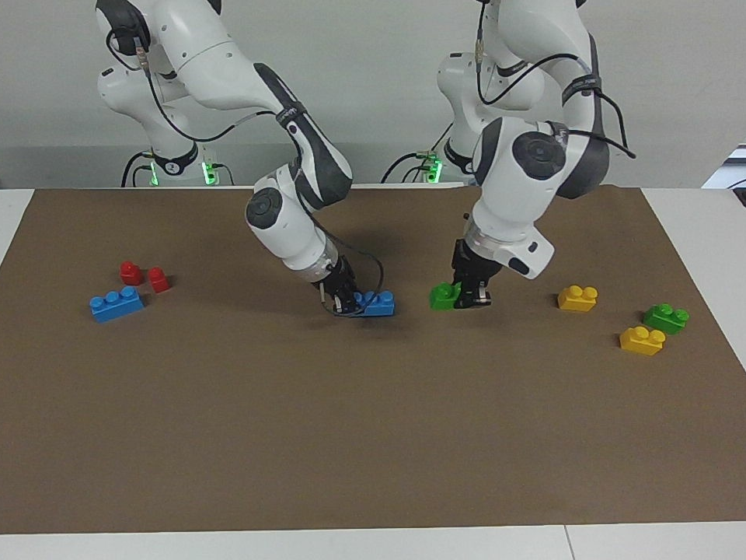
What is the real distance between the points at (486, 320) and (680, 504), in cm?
44.5
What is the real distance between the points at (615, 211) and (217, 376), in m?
1.054
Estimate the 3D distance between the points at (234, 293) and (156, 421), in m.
0.307
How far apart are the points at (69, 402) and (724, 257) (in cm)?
148.6
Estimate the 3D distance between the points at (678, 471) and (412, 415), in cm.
47.2
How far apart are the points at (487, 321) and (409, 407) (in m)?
0.266
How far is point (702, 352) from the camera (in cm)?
99.0
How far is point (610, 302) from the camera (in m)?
1.047
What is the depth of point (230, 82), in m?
0.757
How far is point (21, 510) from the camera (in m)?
0.791
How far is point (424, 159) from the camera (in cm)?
145.4
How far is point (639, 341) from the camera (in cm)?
96.5
